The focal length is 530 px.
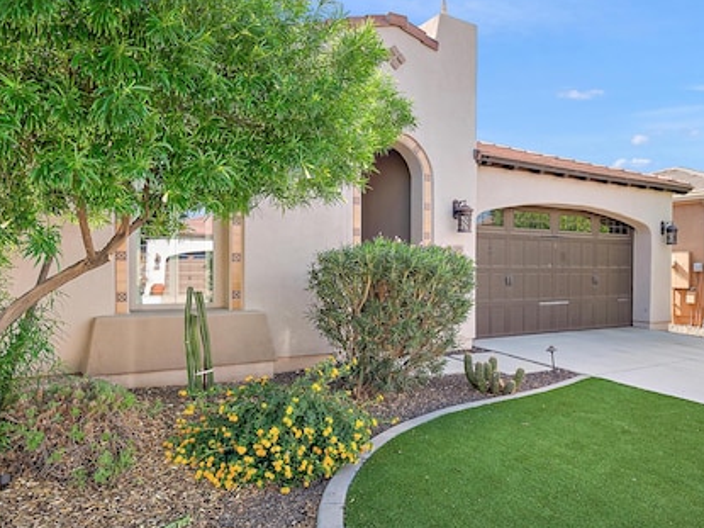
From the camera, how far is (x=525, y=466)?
4601 millimetres

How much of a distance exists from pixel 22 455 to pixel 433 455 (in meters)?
3.32

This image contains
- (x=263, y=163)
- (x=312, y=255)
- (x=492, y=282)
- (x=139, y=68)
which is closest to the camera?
(x=139, y=68)

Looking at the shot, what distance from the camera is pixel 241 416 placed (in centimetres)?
474

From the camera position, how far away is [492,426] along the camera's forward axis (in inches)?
222

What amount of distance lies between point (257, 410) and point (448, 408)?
2656mm

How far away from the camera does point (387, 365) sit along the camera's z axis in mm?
6680

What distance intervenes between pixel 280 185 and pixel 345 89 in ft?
2.90

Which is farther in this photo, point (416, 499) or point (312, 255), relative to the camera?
point (312, 255)

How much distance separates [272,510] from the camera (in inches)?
155

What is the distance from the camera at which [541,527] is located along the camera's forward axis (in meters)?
3.56

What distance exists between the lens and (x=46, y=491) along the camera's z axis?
417cm

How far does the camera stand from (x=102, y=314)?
749cm

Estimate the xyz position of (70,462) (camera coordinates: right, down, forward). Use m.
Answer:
(-2.13, 1.52, 4.32)

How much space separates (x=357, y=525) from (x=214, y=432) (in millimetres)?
1703

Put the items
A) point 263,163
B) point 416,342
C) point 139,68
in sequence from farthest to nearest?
point 416,342 > point 263,163 > point 139,68

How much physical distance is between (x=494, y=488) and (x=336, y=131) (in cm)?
306

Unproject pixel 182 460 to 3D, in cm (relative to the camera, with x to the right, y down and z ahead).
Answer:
(-140, 166, 463)

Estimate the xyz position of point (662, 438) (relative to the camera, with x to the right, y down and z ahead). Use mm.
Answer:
(3290, 1854, 5242)

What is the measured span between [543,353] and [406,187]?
4.21m

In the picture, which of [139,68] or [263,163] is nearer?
[139,68]

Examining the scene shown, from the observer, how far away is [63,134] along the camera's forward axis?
2.97 meters

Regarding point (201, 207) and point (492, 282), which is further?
point (492, 282)
